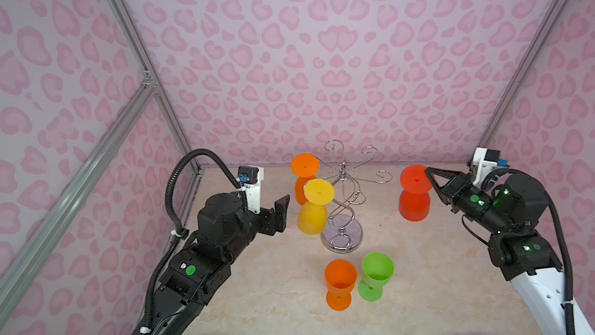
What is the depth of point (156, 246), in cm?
100.0
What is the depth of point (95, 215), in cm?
73.8
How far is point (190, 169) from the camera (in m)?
1.255
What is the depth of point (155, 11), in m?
0.812
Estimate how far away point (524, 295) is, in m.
0.479
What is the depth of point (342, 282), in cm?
80.1
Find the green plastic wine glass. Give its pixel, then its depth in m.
(378, 268), 0.824 m
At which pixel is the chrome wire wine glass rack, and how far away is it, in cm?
(342, 232), 99.5 cm
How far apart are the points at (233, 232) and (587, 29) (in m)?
0.984
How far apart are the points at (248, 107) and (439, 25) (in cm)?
67.1
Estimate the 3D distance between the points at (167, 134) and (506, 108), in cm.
122.0
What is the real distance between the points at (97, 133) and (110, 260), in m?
0.337
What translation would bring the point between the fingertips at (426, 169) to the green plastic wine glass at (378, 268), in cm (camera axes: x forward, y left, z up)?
15.9, 7.7, -26.7
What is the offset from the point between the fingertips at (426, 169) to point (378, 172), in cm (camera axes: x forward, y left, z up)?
7.8, 9.4, -0.1
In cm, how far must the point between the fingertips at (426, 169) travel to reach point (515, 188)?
20.1
